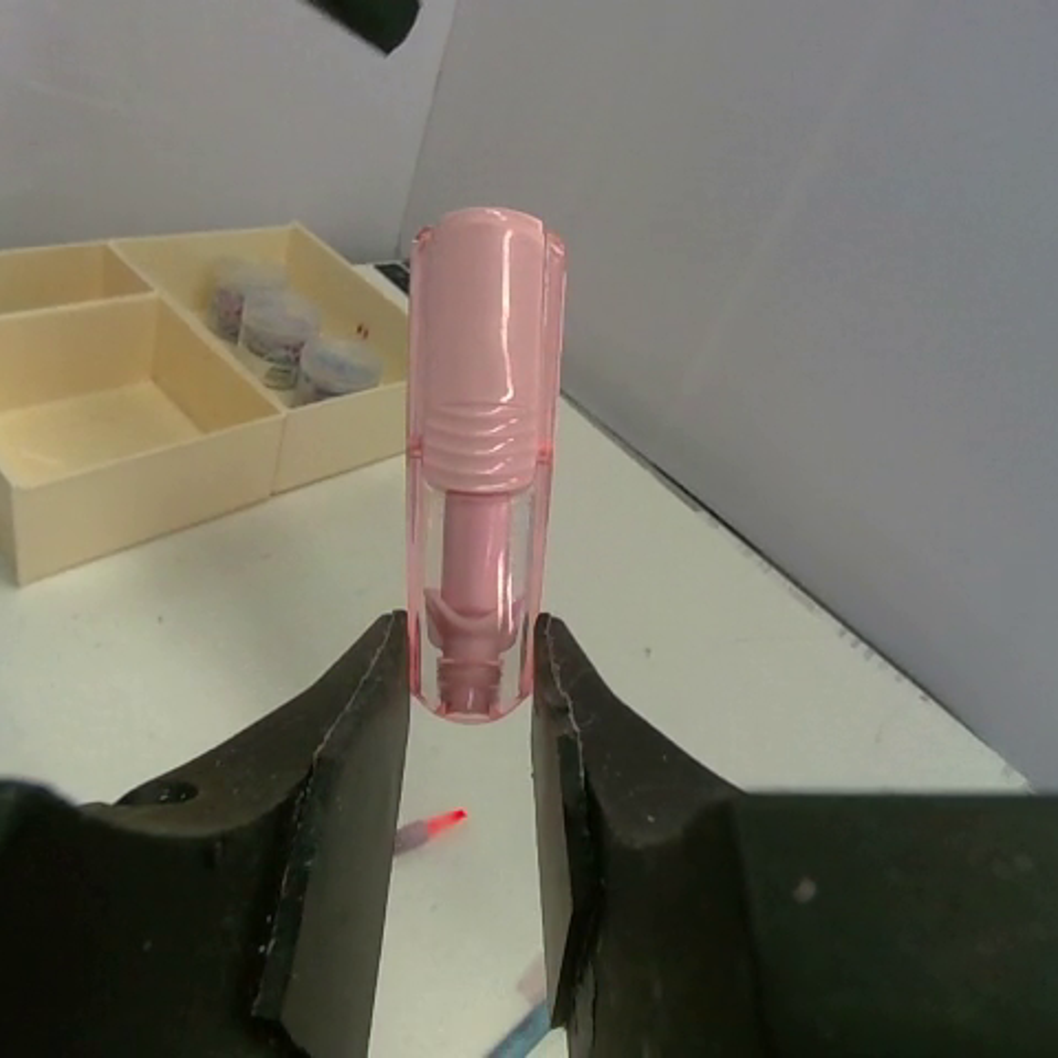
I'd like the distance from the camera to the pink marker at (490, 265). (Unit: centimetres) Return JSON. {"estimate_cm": 14.1}
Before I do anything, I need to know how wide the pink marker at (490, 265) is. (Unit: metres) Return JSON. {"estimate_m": 0.024}
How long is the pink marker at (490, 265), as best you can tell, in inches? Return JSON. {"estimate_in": 3.3}
